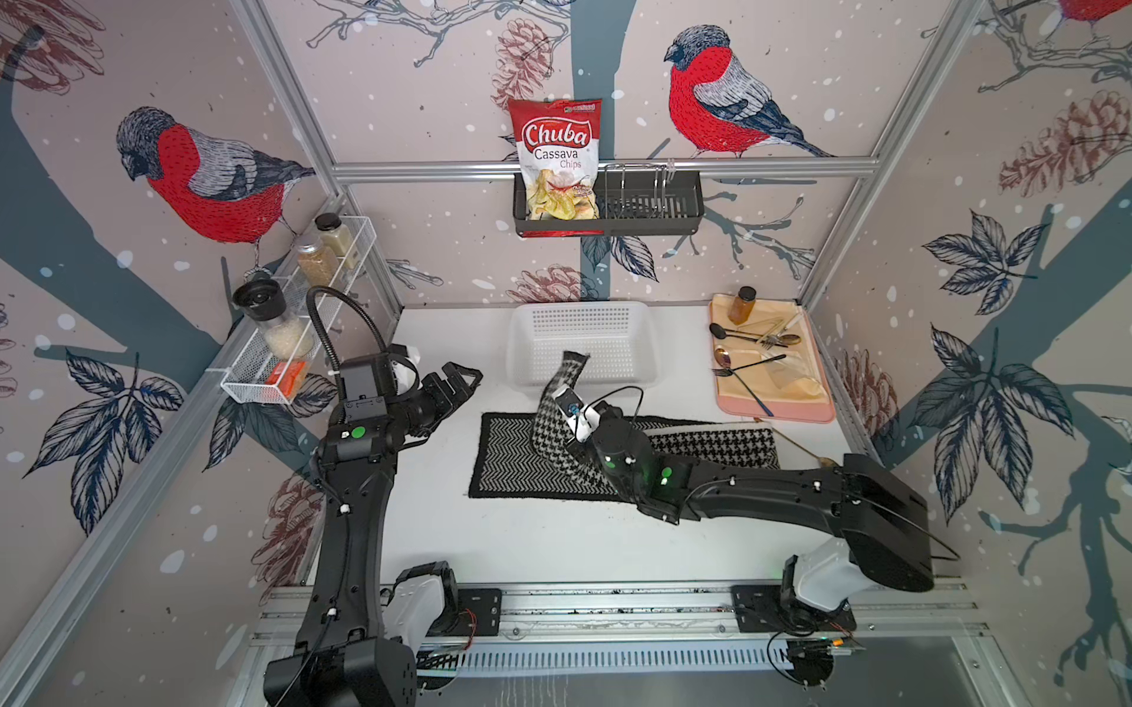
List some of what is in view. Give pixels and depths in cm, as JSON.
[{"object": "pink plastic tray", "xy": [776, 369], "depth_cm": 107.9}, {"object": "iridescent spoon on tray", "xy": [786, 337], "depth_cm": 113.7}, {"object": "amber bottle on tray", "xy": [740, 309], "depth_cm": 114.6}, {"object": "copper spoon on tray", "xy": [721, 356], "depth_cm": 108.9}, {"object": "black spoon on tray", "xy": [717, 330], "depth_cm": 115.3}, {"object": "beige cutting board", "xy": [773, 353], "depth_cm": 110.9}]
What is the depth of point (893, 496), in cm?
45.7
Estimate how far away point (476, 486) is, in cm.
89.4
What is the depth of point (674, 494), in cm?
57.0
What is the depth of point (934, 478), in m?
0.835
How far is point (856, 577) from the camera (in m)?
0.491
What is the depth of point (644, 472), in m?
0.575
